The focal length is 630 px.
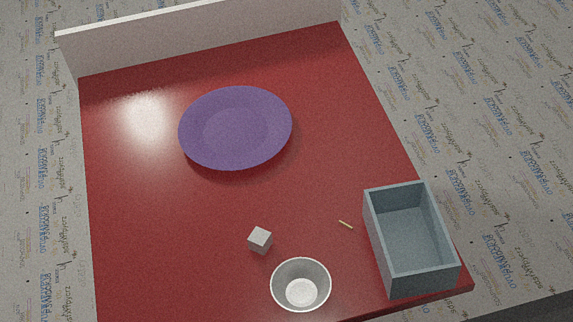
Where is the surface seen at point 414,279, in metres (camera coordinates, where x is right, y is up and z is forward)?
(0.233, -0.216, 1.146)

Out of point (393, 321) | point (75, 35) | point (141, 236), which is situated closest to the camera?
point (141, 236)

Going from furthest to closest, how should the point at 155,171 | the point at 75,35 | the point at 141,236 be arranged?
the point at 75,35, the point at 155,171, the point at 141,236

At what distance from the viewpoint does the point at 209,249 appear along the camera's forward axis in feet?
4.23

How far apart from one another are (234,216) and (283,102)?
32.8 centimetres

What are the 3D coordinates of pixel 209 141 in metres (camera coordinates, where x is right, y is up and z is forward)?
(-0.179, 0.047, 1.473)

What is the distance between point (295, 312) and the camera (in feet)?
3.80

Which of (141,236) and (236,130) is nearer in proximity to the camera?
(141,236)

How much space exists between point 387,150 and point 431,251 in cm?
27.7

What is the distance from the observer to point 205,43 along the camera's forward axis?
5.493 feet

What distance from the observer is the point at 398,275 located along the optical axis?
1.13 m

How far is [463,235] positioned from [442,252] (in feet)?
2.92

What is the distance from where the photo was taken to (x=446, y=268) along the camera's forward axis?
113.5 cm

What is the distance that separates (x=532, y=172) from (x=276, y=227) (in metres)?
1.26

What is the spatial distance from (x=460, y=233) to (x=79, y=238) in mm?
1276

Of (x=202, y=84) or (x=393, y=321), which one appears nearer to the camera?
(x=202, y=84)

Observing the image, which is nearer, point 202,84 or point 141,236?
point 141,236

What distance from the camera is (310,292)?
1211 millimetres

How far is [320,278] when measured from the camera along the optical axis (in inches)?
47.86

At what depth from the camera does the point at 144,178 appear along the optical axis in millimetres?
1418

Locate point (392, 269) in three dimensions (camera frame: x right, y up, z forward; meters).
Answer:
(0.191, -0.196, 1.138)

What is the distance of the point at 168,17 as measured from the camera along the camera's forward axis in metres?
1.58

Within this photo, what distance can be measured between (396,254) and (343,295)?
0.14 m
